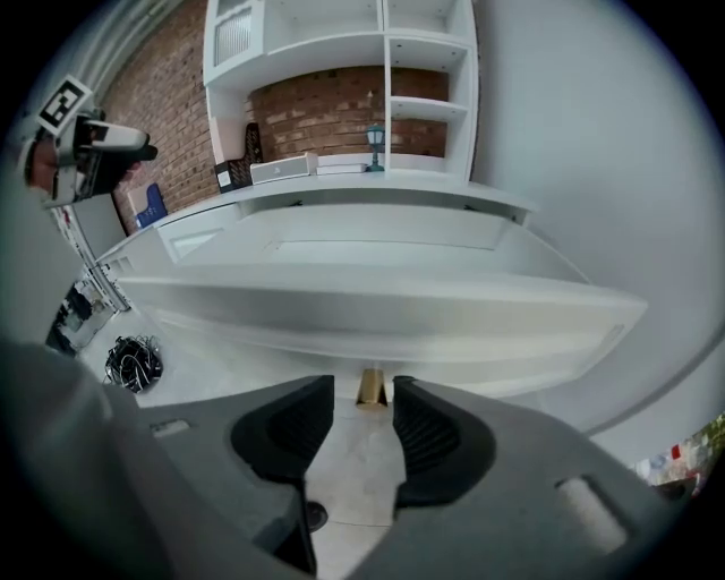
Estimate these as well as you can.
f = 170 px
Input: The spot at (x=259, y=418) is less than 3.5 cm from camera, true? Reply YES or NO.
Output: NO
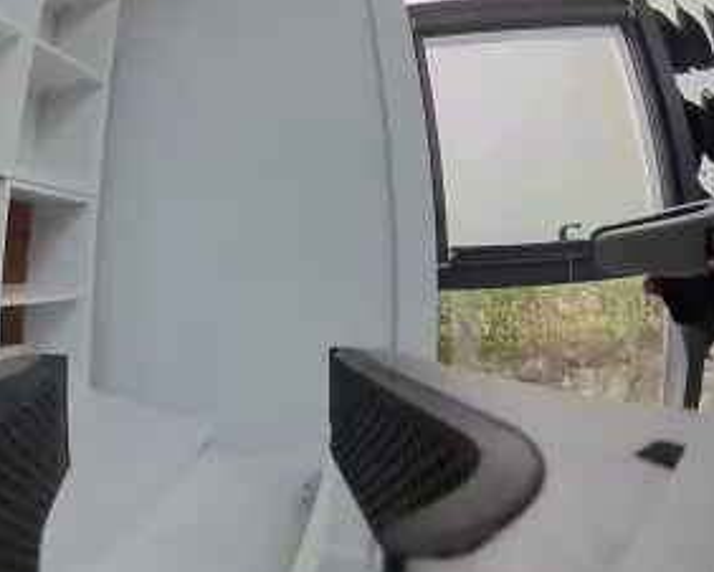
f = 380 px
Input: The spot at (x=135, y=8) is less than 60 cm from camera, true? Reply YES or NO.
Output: NO
